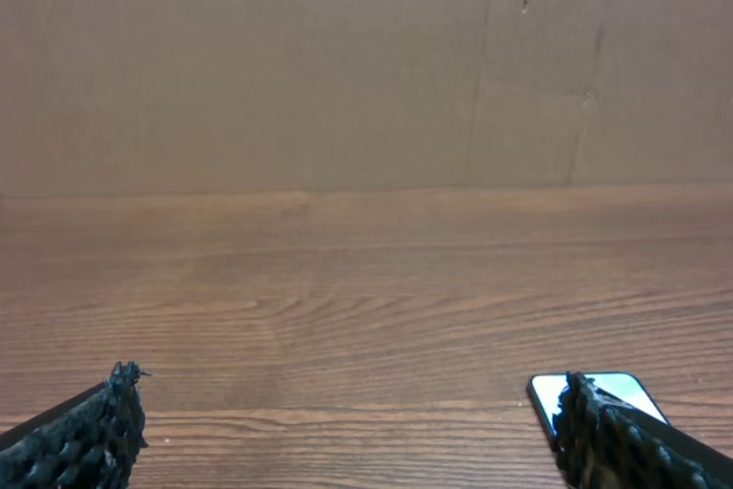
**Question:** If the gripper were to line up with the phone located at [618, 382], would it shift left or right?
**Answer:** The answer is right.

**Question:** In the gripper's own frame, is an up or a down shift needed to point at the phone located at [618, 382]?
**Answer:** Shift down.

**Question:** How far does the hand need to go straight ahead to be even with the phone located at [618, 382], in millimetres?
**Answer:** Approximately 160 mm.

